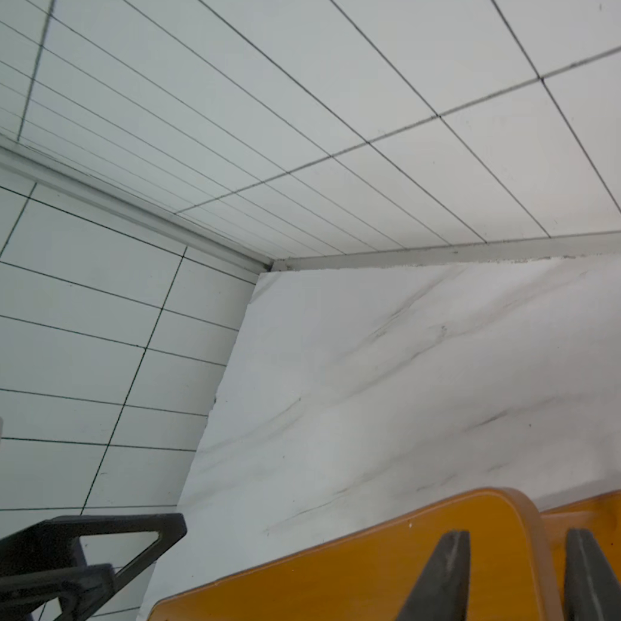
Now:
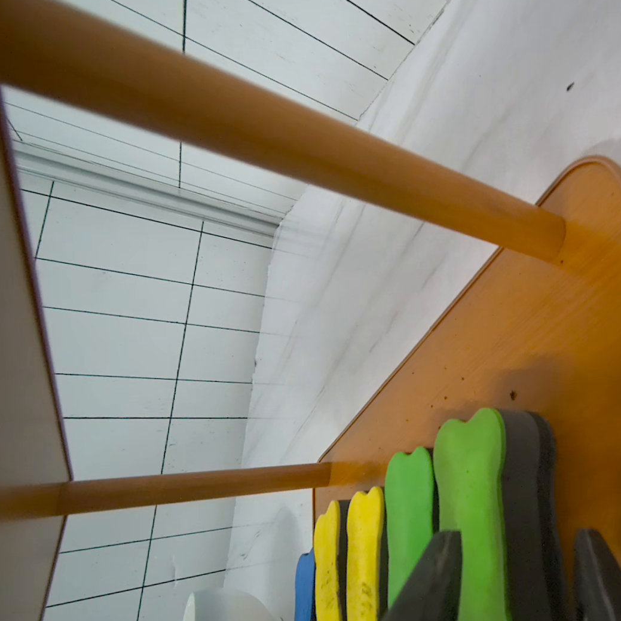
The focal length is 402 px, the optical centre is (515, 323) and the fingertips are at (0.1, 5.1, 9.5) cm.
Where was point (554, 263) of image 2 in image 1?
[606, 542]
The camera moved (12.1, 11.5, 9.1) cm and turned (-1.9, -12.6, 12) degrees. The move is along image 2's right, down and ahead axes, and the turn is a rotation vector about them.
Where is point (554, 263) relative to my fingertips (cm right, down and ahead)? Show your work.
Same point in image 1: (606, 542)
Lens distortion: small, but non-square pixels can throw off triangulation
Depth by eye ≈ 13.8 cm
Right of the camera ≈ 1.3 cm
Down from the camera ≈ -1.9 cm
From the fingertips = (right, down, depth) - fingertips = (1.3, -1.9, 13.8) - (0.1, 5.1, 9.5) = (1.2, -7.0, 4.3) cm
Between the fingers? no
